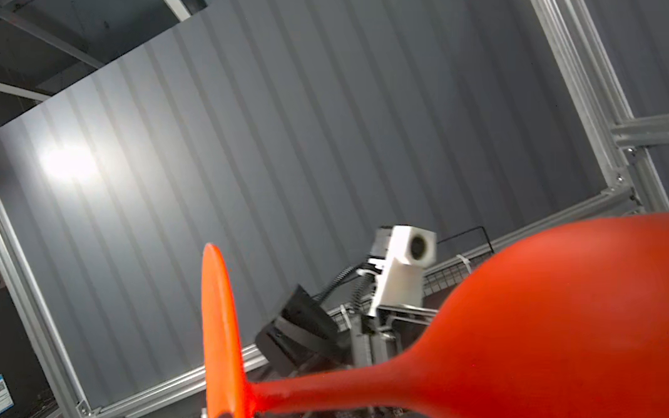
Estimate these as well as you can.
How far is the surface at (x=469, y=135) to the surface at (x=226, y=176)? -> 41.7cm
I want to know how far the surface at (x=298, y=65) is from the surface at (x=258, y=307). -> 40.7cm
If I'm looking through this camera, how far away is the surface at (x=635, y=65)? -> 69.6cm
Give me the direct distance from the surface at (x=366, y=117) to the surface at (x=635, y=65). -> 37.4cm
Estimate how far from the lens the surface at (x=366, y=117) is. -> 74.4cm
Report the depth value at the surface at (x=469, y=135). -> 76.4cm
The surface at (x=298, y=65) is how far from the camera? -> 72.3cm
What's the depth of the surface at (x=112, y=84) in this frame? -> 68.8cm
